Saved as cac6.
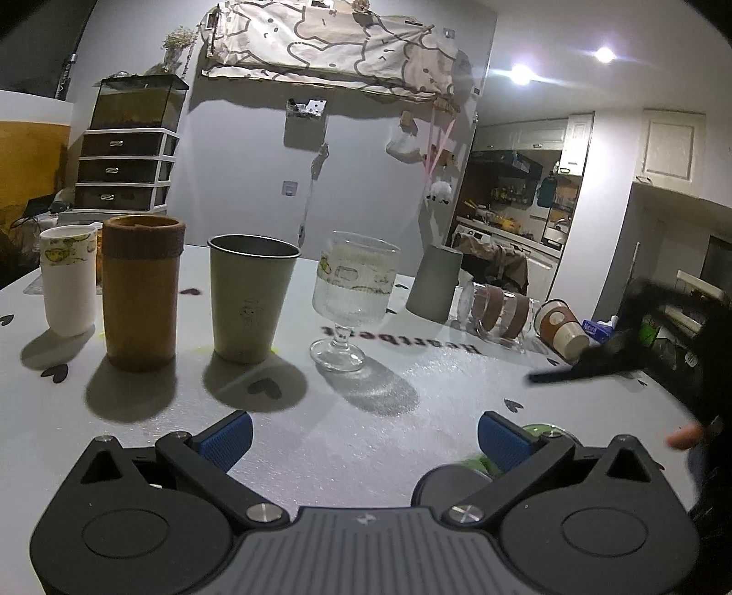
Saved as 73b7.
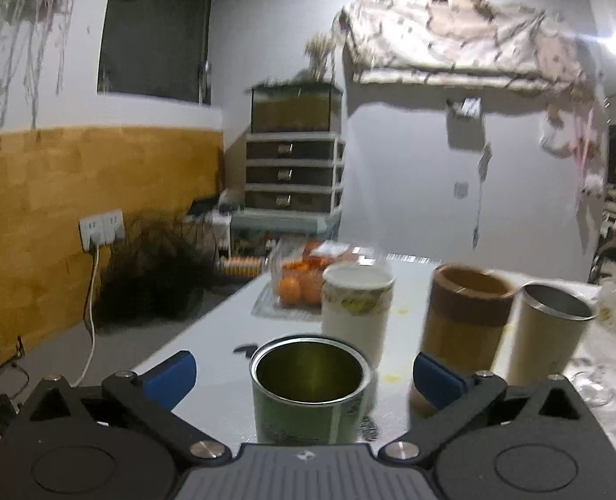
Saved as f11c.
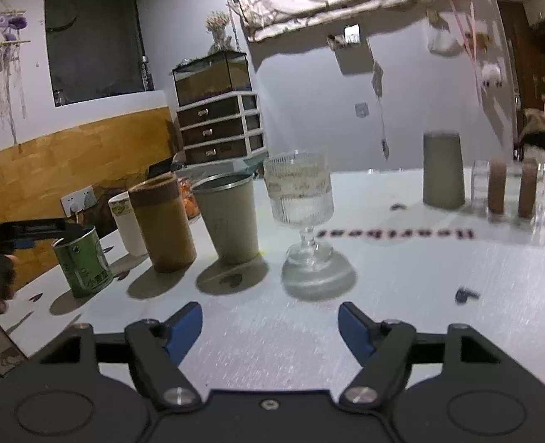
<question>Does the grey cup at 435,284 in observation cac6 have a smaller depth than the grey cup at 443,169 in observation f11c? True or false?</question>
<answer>false</answer>
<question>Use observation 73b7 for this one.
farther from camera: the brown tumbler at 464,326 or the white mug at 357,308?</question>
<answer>the white mug</answer>
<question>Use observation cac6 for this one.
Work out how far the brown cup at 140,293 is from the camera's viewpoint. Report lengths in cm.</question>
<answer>about 21.6cm</answer>
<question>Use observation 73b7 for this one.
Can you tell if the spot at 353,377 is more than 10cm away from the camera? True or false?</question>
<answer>true</answer>
